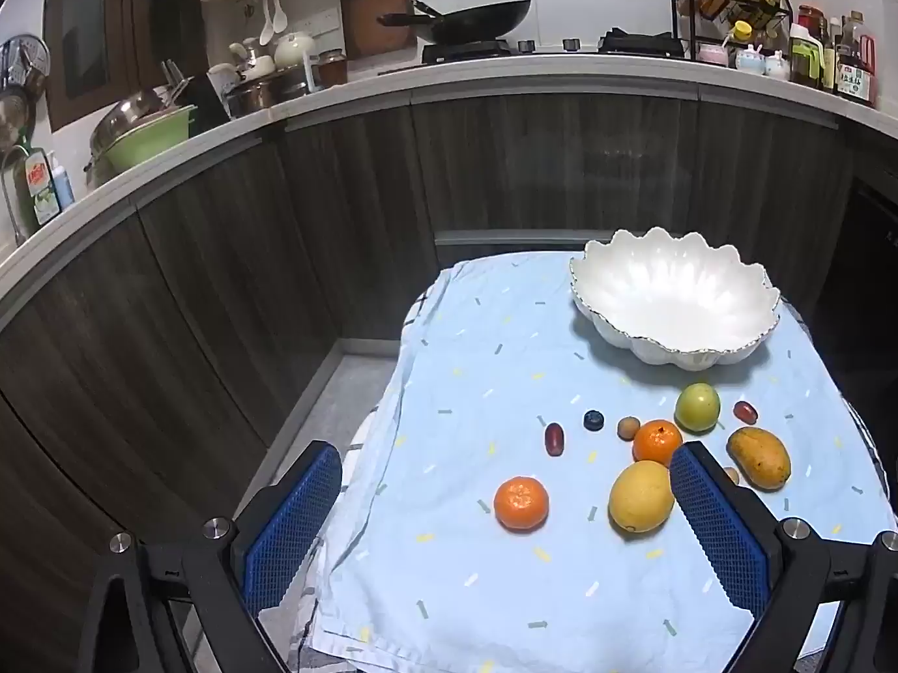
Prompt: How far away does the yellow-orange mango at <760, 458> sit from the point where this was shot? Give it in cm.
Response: Roughly 30.3 centimetres.

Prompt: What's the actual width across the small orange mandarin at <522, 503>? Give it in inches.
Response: Probably around 1.8 inches.

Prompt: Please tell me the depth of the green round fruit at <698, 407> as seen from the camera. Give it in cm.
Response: 35.8 centimetres, roughly.

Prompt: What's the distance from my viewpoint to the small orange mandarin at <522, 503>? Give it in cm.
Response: Depth: 30.1 centimetres.

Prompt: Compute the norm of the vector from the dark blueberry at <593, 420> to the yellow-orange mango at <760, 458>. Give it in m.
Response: I get 0.173 metres.

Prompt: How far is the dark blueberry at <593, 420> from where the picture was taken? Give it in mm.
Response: Looks like 392 millimetres.

